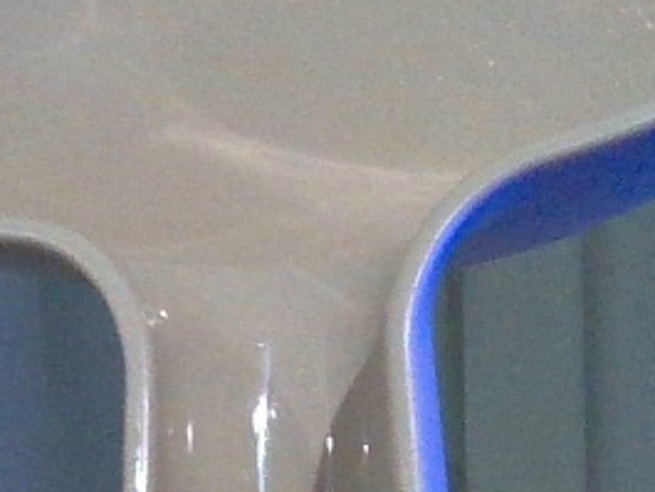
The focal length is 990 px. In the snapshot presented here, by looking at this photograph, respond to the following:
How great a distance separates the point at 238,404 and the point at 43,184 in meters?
0.092

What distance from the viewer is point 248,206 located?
0.542ft

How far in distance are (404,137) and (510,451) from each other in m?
0.576

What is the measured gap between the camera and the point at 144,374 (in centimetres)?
8.9

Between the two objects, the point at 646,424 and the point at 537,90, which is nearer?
the point at 537,90

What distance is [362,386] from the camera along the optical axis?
3.58 inches

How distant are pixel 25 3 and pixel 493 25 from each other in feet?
0.294

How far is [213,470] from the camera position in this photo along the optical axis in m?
0.093

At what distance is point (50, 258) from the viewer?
0.098 meters

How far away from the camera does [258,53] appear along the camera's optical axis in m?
0.183

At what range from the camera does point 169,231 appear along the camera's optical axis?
0.540 feet

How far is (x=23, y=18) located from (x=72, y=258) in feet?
0.376

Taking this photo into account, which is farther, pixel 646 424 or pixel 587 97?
pixel 646 424

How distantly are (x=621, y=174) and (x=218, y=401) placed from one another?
4.5 centimetres

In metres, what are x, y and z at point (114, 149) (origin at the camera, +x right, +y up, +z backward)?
(-0.038, 0.017, -0.177)

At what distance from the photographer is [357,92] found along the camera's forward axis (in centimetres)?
17.7

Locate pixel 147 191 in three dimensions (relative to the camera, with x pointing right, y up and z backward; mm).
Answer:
(-31, 9, -171)

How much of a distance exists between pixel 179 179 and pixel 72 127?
0.025m

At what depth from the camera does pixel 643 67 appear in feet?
0.562

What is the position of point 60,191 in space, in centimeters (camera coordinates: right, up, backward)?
(-4.8, 1.0, -17.3)
